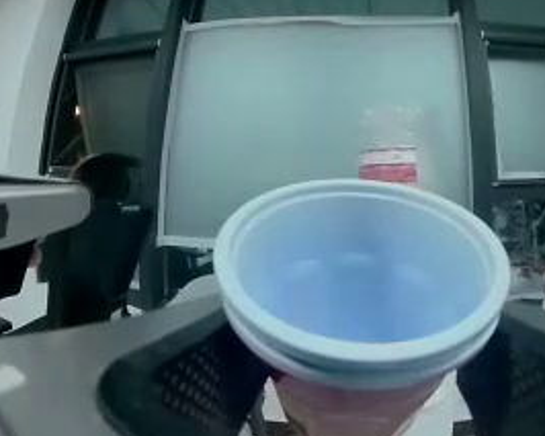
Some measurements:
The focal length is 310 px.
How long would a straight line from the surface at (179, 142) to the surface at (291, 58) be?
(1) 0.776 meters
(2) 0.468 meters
1
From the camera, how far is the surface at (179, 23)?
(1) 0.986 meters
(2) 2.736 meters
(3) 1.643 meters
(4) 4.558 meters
3
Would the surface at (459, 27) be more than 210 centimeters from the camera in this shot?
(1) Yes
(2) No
2
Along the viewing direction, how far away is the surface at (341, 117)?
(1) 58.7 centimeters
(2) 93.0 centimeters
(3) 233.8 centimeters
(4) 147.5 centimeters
4
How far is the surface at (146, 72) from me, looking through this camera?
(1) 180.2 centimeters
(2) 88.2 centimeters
1
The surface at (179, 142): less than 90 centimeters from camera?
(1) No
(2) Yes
1
